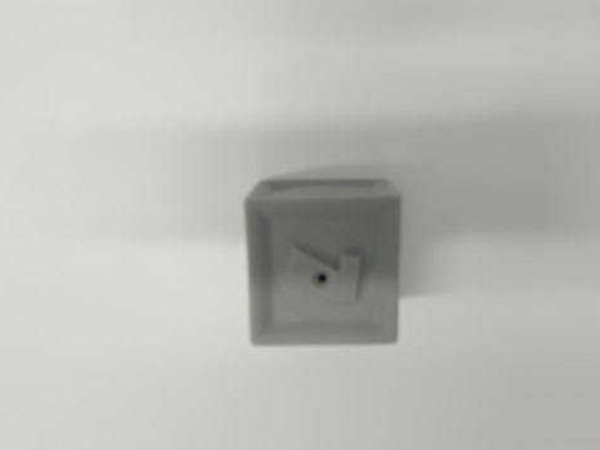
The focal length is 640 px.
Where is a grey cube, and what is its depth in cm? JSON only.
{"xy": [322, 235], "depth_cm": 22.6}
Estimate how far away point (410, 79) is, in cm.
26.0
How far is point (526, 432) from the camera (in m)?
0.304
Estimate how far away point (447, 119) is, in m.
0.264
